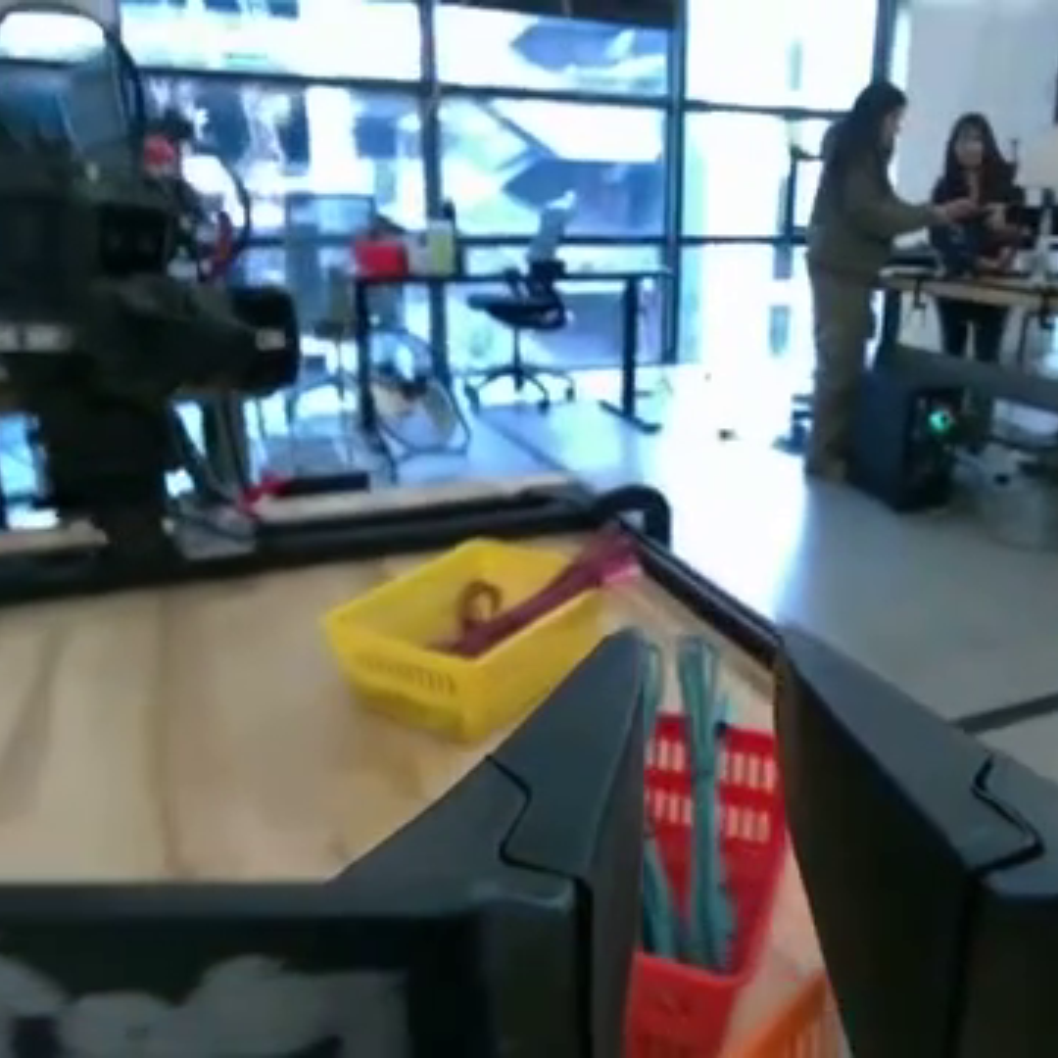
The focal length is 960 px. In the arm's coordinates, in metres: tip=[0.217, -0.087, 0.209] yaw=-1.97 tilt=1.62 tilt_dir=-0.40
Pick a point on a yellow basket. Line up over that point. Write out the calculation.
Yellow basket: pixel (456, 695)
Where the gripper would land: below the image
Gap right in the image: about -0.105 m
Gap up in the image: about 0.350 m
Image right, in the arm's axes = (cos(yaw), sin(yaw)) = (cos(-1.97), sin(-1.97)) = (-0.389, -0.921)
Image up, in the arm's axes = (-sin(yaw), cos(yaw)) = (0.921, -0.389)
Move = gap right * image right + gap up * image up = -0.105 * (-0.389, -0.921) + 0.350 * (0.921, -0.389) = (0.363, -0.039) m
New position = tip + move = (0.217, -0.087) + (0.363, -0.039) = (0.580, -0.126) m
Length of the move = sqrt(0.363^2 + (-0.039)^2) = 0.365 m
Lined up before moving (within 0.02 m)? 0.365 >= 0.02, so no
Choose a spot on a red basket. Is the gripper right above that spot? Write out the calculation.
Red basket: pixel (680, 1012)
Where the gripper would land: below the image
Gap right in the image: about 0.002 m
Gap up in the image: about 0.141 m
Image right, in the arm's axes = (cos(yaw), sin(yaw)) = (cos(-1.97), sin(-1.97)) = (-0.389, -0.921)
Image up, in the arm's axes = (-sin(yaw), cos(yaw)) = (0.921, -0.389)
Move = gap right * image right + gap up * image up = 0.002 * (-0.389, -0.921) + 0.141 * (0.921, -0.389) = (0.129, -0.057) m
New position = tip + move = (0.217, -0.087) + (0.129, -0.057) = (0.346, -0.144) m
Length of the move = sqrt(0.129^2 + (-0.057)^2) = 0.141 m
Lined up (within 0.02 m)? 0.141 >= 0.02, so no
